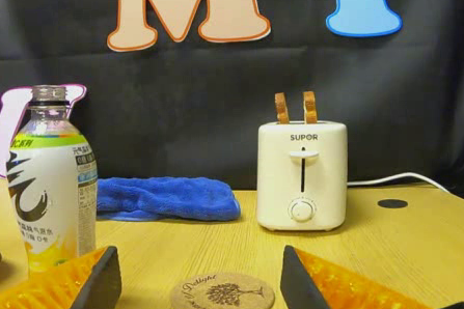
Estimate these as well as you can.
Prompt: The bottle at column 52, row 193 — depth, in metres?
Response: around 0.181 m

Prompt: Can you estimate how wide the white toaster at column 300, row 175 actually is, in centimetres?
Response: around 12.2 cm

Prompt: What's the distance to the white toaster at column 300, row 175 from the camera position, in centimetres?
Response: around 41.6 cm

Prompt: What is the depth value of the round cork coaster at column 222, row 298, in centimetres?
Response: around 25.7 cm

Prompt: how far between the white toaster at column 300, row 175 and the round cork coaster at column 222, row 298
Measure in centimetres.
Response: around 21.4 cm

